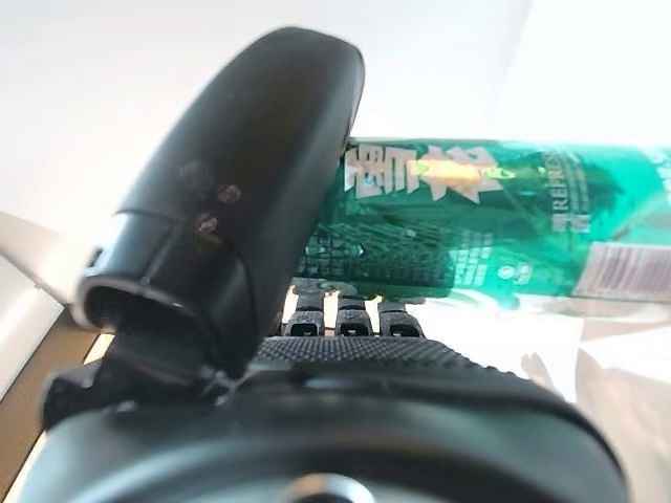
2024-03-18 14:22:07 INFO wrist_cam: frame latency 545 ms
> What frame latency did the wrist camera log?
545 ms
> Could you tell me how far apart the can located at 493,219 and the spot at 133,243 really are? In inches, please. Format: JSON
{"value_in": 3.4}
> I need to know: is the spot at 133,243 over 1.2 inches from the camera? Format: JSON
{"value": true}
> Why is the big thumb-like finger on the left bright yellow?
It isn't yellow; that finger is black.
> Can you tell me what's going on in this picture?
A black robotic hand with a thick thumb and several smaller fingers is up against a shiny green cylindrical drink container with white lettering, in a brightly lit, pale setting.
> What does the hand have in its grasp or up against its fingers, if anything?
It appears to be gripping or touching a shiny green cylindrical container with white lettering.
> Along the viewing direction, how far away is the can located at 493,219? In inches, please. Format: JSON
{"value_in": 3.4}
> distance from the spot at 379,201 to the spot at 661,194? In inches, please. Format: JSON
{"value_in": 3.0}
